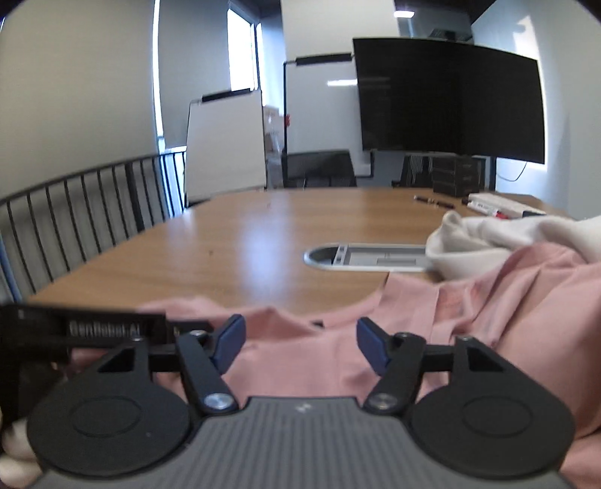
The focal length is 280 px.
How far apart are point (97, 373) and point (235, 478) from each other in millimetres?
53

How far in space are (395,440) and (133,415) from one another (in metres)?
0.06

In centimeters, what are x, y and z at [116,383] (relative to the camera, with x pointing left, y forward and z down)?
(4.9, 5.7, 3.3)

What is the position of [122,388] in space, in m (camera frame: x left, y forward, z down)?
(0.046, 0.056, 0.033)

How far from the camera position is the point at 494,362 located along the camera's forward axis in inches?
2.76

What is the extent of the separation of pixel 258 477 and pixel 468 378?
5.7 centimetres

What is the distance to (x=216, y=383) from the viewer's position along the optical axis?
0.07m

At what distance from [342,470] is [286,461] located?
0.40 inches

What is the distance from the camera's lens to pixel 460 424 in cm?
4.5

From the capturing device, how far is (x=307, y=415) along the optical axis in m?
0.05

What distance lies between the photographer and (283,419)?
5.3cm

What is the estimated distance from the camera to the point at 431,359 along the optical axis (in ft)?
0.28

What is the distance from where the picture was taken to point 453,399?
5.4cm

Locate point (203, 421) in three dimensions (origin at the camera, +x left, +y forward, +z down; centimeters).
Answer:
(2.1, 5.1, 3.5)

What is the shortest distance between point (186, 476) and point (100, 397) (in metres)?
0.03

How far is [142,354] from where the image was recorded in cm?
7.7

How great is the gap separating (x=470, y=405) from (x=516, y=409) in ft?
0.04

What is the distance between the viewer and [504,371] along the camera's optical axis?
6.3 cm
